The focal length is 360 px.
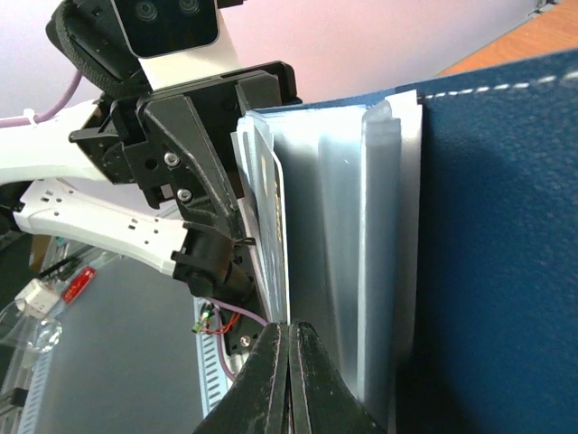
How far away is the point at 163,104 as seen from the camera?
0.17m

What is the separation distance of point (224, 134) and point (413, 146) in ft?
0.45

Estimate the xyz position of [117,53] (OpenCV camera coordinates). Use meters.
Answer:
(-0.109, -0.103, 0.226)

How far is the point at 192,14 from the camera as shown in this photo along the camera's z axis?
0.16 metres

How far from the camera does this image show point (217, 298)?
1.718 ft

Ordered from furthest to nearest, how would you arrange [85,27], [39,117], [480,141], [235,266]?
[235,266] → [39,117] → [85,27] → [480,141]

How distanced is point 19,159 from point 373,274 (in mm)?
383

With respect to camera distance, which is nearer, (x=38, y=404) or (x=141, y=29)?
(x=141, y=29)

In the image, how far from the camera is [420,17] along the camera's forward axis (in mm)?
669

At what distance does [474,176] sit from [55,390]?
792 mm

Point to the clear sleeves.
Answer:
[339,254]

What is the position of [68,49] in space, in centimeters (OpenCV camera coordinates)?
(-14.4, -10.9, 23.1)

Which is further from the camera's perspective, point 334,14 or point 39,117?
point 334,14

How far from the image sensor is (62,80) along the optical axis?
1.930 ft

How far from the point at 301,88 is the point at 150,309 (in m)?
0.51

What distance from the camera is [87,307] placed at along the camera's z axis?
0.73 metres

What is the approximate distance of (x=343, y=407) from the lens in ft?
0.18

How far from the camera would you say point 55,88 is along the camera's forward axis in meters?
0.59
